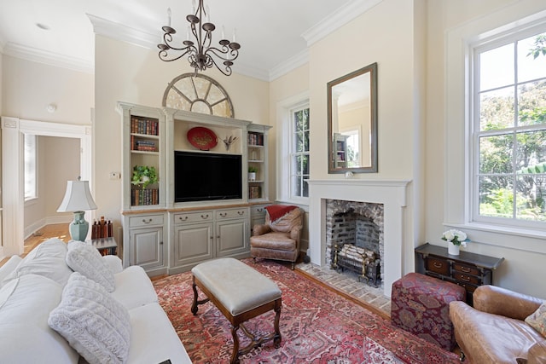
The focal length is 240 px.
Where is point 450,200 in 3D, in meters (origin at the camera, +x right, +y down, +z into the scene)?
(1.81, 0.19, 2.41)

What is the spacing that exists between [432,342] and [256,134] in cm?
367

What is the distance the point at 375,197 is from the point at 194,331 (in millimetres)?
2295

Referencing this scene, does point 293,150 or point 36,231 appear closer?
point 293,150

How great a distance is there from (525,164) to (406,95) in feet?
3.92

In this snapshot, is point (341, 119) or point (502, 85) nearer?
point (502, 85)

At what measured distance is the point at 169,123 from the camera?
337 centimetres

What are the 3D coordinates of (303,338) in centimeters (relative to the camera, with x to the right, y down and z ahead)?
(25, 131, 198)

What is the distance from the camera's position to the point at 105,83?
10.7ft

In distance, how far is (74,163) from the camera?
22.4ft

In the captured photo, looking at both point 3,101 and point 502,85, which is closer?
point 502,85

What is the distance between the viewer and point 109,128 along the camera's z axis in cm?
328

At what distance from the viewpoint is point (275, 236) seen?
363 cm

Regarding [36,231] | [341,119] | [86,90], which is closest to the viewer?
[341,119]

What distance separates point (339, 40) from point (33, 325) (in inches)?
149

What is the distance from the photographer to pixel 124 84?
3398 mm

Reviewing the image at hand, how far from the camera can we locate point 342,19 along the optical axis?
3.06 metres

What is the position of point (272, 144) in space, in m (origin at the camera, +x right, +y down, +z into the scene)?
(-0.01, -0.76, 4.78)

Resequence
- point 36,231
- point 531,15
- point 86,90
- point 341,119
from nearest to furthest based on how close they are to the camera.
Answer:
point 531,15, point 341,119, point 86,90, point 36,231

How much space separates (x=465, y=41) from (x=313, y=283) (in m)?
3.08

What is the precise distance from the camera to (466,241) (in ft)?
7.50

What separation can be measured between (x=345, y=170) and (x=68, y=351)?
116 inches

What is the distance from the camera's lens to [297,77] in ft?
13.8
